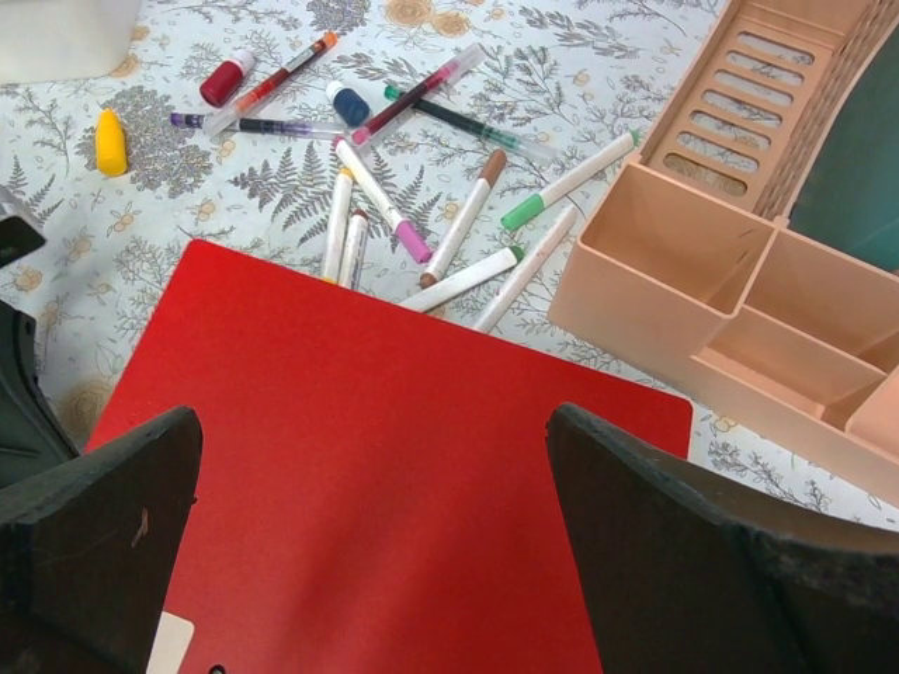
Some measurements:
Input: If the red folder shifted slightly left in the frame, would the horizontal distance between the red folder and the yellow bottle at (111, 141) shrink?
Output: yes
Input: With x counting up from the image's left edge, would assigning the red folder's x to the yellow bottle at (111, 141) by mistake give an x that is too small or too large?
Output: too large
Input: If you rotated this photo by 180 degrees, would the yellow bottle at (111, 141) be the higher of the two, compared with the red folder?
Output: no
